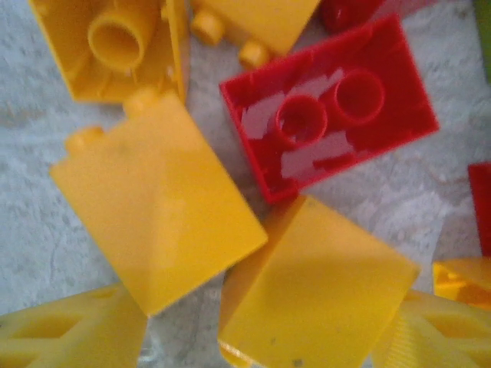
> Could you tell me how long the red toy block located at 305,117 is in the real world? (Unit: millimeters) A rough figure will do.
47 millimetres
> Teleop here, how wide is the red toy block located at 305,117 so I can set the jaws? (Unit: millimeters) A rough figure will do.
30 millimetres
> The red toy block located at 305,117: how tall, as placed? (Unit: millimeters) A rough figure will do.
23 millimetres
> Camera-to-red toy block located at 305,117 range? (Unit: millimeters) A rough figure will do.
82 millimetres
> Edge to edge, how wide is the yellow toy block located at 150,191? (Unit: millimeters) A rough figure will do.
31 millimetres
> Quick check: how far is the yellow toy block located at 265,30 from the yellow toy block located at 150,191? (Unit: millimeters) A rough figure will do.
51 millimetres
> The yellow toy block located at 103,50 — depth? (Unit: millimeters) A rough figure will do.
77 millimetres
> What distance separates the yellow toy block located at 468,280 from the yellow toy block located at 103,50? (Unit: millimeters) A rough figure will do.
120 millimetres
